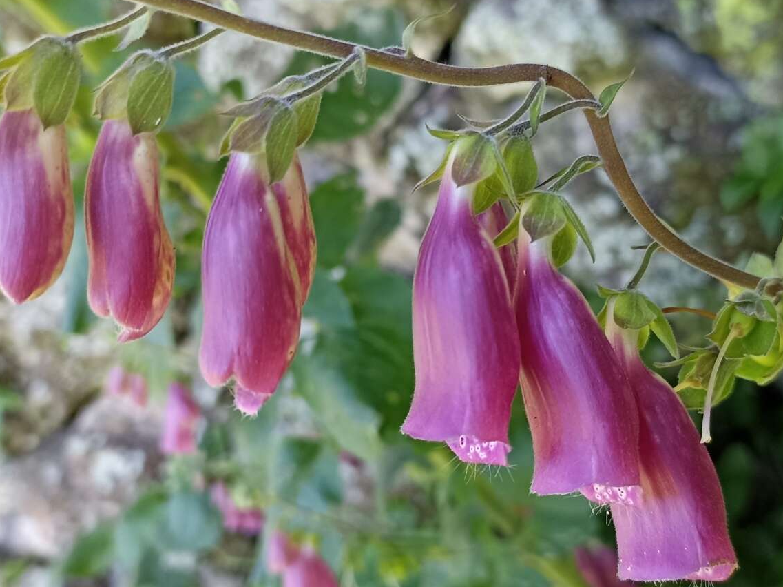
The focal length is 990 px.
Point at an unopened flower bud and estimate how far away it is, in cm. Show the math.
Position in the image: (129, 232)
Edges: (120, 119), (131, 340)
Apparent span = √((131 − 120)² + (340 − 119)²) = 221 px
Real span ≈ 3.8 cm
Depth = focal length × real span / apparent span = 990 × 3.8 / 221 = 17.0 cm
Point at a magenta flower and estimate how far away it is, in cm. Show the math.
Position in the image: (463, 335)
Edges: (449, 177), (472, 462)
Apparent span = √((472 − 449)² + (462 − 177)²) = 286 px
Real span ≈ 4.5 cm
Depth = focal length × real span / apparent span = 990 × 4.5 / 286 = 15.6 cm
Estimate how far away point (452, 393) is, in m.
0.15
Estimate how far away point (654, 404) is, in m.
0.17
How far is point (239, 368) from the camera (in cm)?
16.4
